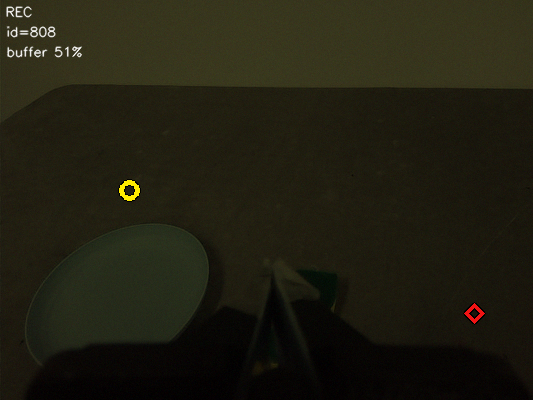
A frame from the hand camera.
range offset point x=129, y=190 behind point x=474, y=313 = 224 millimetres
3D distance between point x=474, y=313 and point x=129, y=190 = 496 millimetres
